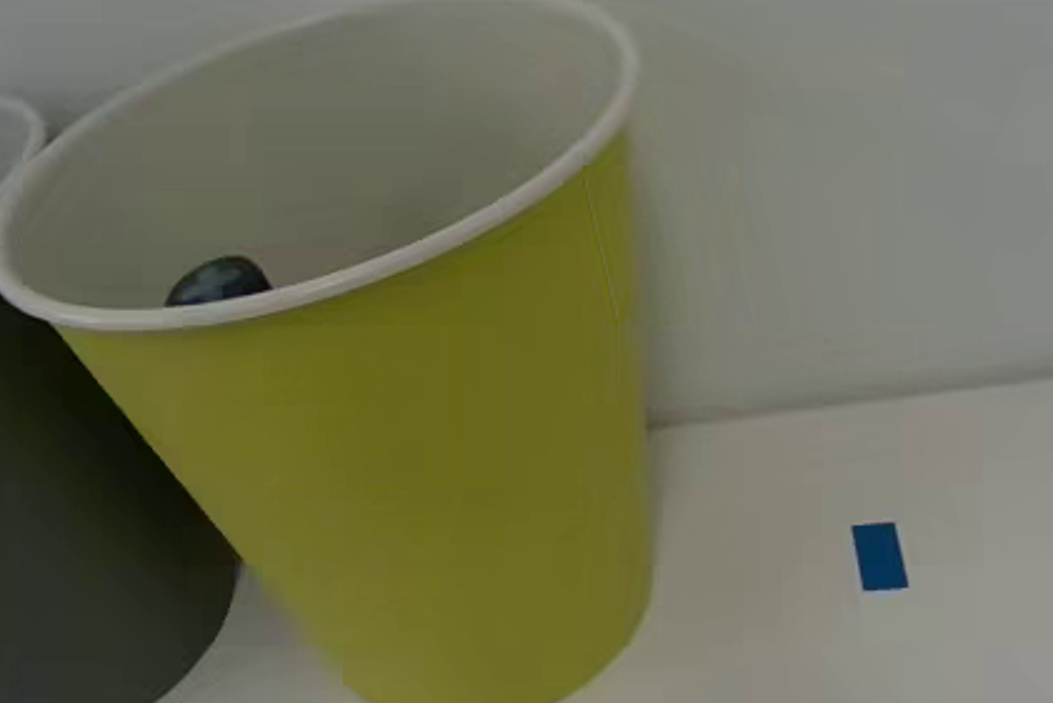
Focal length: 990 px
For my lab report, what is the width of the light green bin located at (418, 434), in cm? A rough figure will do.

roughly 18 cm

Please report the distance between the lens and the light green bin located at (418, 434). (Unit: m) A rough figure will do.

roughly 0.28 m

